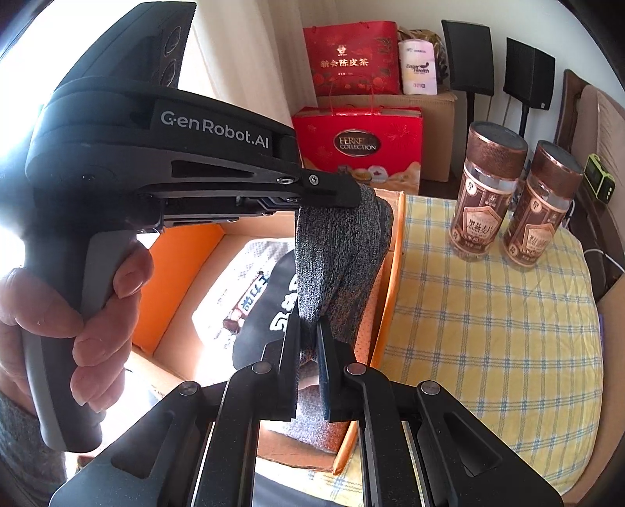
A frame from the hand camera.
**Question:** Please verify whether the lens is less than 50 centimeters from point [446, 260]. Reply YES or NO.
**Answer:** YES

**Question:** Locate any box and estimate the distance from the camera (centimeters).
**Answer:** [176, 269], 31.4 centimeters

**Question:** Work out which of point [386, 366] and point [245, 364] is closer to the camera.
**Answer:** point [245, 364]

